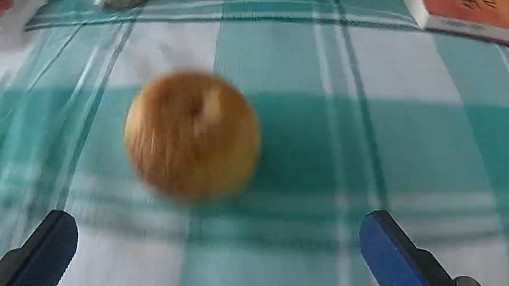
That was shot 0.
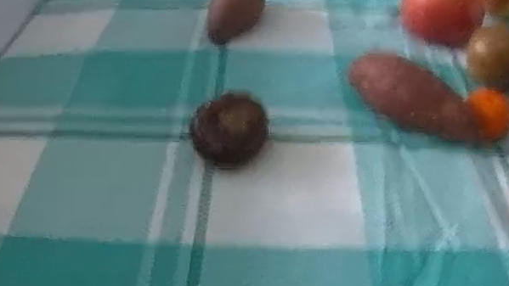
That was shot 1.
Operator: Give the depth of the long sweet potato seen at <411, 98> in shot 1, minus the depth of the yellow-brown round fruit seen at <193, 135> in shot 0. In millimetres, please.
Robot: 151 mm
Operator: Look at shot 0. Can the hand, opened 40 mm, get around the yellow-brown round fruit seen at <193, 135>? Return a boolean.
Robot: False
